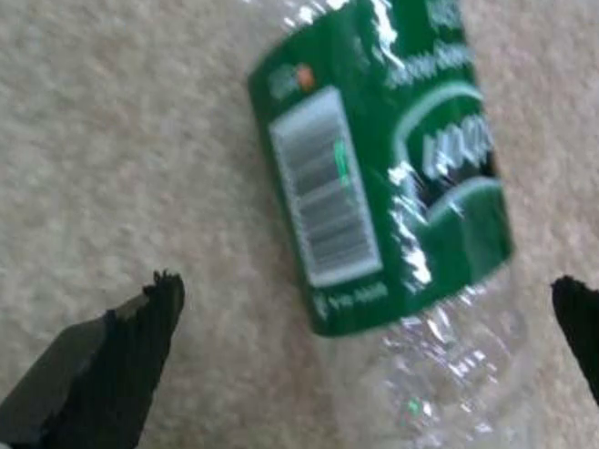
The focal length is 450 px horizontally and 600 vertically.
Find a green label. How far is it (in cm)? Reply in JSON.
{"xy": [367, 97], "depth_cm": 9.5}
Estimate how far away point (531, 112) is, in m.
0.207
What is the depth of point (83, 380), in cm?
7.5
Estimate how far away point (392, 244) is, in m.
0.098
